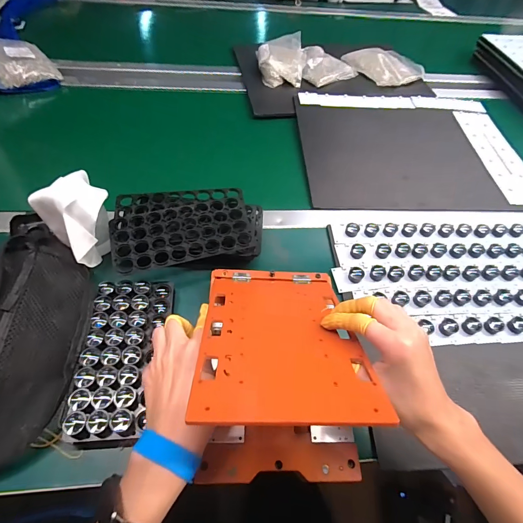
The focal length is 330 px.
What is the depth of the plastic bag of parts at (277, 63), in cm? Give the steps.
Endpoints: (298, 31), (298, 88)
Physical span ≈ 14.6 cm
Span in pixels = 88 - 31 = 57 px
Depth = focal length × physical span / span in pixels = 330 × 14.6 / 57 = 84.5 cm
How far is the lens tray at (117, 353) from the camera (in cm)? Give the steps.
Endpoints: (136, 281), (96, 443)
Physical span ≈ 20.8 cm
Span in pixels = √((136 - 96)² + (443 - 281)²) = 167 px
Depth = focal length × physical span / span in pixels = 330 × 20.8 / 167 = 41.1 cm
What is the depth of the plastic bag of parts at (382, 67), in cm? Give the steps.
Endpoints: (341, 57), (424, 74)
Physical span ≈ 23.0 cm
Span in pixels = √((424 - 341)² + (74 - 57)²) = 85 px
Depth = focal length × physical span / span in pixels = 330 × 23.0 / 85 = 89.3 cm
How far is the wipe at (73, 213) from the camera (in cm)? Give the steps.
Endpoints: (36, 190), (98, 265)
Physical span ≈ 13.5 cm
Span in pixels = √((98 - 36)² + (265 - 190)²) = 97 px
Depth = focal length × physical span / span in pixels = 330 × 13.5 / 97 = 45.9 cm
